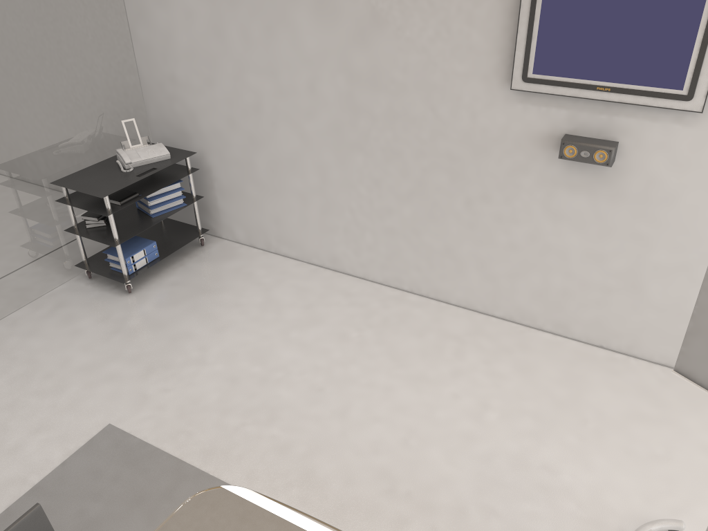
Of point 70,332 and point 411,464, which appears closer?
point 411,464

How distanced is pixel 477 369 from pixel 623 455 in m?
0.99

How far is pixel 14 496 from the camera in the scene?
10.5 feet

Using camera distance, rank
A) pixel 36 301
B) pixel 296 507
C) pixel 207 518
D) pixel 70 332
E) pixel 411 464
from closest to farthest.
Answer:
pixel 207 518, pixel 296 507, pixel 411 464, pixel 70 332, pixel 36 301

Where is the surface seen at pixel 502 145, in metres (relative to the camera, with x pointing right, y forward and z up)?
(0.93, 3.84, 0.75)

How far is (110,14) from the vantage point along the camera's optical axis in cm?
474

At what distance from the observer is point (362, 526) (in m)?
3.02

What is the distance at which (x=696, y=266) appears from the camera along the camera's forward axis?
11.8 feet

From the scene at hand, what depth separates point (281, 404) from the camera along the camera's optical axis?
3748 mm

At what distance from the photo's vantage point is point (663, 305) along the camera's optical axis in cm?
380

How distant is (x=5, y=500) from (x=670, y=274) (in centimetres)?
393

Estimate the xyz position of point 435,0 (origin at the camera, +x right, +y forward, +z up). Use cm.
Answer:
(48, 363, 157)

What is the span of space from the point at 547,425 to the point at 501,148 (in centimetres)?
170

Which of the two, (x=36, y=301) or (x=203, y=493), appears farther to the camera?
(x=36, y=301)

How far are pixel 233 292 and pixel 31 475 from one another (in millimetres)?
1931

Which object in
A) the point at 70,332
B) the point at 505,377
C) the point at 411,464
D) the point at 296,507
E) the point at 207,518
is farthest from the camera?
the point at 70,332

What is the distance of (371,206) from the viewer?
4567 mm

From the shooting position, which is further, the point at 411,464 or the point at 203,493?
the point at 411,464

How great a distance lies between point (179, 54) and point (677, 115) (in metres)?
3.56

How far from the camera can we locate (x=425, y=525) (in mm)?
3020

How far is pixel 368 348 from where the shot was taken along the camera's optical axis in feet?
13.8

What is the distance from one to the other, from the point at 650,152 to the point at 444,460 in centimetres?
206

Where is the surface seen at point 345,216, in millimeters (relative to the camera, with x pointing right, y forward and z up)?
(-67, 4739, 377)
